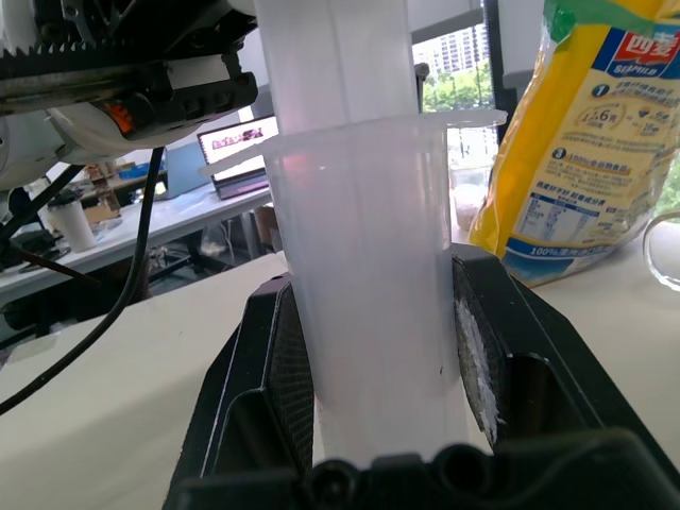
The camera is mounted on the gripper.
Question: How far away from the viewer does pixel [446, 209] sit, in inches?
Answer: The camera is 3.2 in from pixel [446, 209].

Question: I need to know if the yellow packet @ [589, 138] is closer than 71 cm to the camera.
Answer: yes

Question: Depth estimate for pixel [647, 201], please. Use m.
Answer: Depth: 0.350 m.

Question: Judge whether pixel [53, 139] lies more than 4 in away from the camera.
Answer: yes

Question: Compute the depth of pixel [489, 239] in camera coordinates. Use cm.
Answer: Roughly 35.6 cm.

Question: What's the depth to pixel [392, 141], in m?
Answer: It's roughly 0.071 m from the lens.

